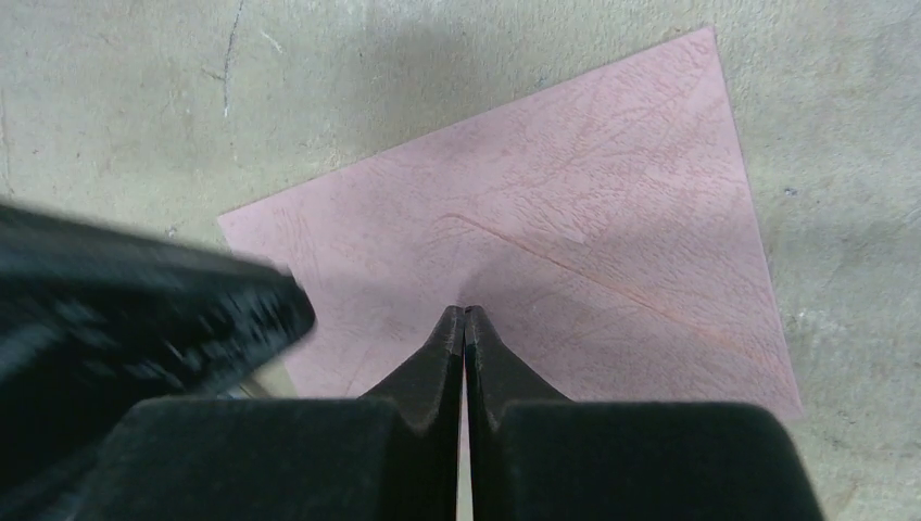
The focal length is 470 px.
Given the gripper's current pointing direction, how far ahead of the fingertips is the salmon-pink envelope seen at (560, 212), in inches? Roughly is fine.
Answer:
1
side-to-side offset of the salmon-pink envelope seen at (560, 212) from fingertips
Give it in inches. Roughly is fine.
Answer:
1 to the right
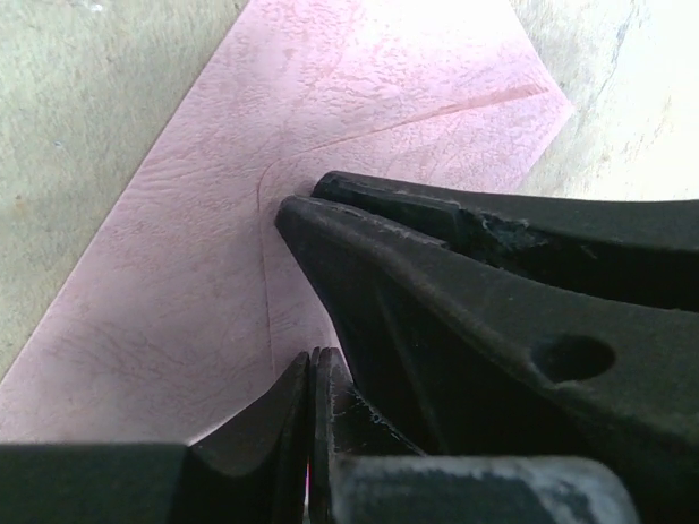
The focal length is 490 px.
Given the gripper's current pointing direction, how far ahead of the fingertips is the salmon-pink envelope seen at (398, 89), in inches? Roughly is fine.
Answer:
2
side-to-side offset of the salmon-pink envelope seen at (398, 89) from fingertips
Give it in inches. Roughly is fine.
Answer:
1 to the right
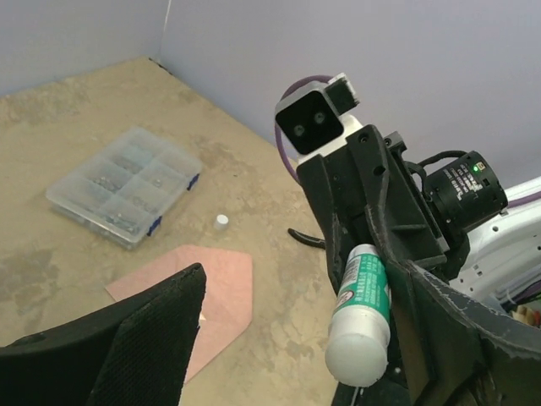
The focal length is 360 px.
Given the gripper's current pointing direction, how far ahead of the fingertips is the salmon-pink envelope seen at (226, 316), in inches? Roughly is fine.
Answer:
6
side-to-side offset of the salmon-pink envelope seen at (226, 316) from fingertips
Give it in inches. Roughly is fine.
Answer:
5 to the left
